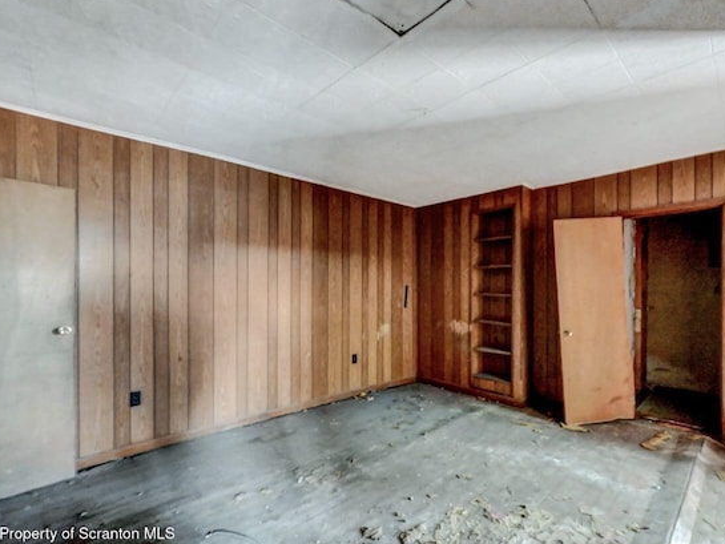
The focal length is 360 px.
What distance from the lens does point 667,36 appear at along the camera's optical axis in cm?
156

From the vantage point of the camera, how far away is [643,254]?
4.59 m

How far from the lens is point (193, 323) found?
3.09 m

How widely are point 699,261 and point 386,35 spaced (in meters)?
5.06

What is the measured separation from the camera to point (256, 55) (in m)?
1.76

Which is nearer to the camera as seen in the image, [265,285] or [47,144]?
[47,144]

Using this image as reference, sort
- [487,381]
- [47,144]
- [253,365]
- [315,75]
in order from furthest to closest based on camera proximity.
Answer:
[487,381] → [253,365] → [47,144] → [315,75]

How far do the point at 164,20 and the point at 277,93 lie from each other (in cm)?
68

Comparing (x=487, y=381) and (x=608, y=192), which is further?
(x=487, y=381)

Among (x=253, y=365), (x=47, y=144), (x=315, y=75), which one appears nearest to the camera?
(x=315, y=75)

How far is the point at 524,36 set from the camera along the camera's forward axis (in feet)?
5.16

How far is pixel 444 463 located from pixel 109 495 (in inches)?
86.3

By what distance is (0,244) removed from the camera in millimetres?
2285

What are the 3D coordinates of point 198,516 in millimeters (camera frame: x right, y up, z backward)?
(-914, -1372, -2034)

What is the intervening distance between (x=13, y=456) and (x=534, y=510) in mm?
3149

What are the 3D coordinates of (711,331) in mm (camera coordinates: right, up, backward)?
(4250, -730, -4286)

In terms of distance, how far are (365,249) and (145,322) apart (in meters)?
2.44

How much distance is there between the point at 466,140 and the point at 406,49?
123cm

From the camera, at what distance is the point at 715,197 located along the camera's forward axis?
2969mm

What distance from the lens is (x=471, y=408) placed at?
3.80 metres

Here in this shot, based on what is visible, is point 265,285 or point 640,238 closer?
point 265,285

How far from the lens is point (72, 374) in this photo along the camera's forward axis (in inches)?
97.6

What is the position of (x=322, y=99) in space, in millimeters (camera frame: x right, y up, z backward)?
(-236, 1034, -2177)
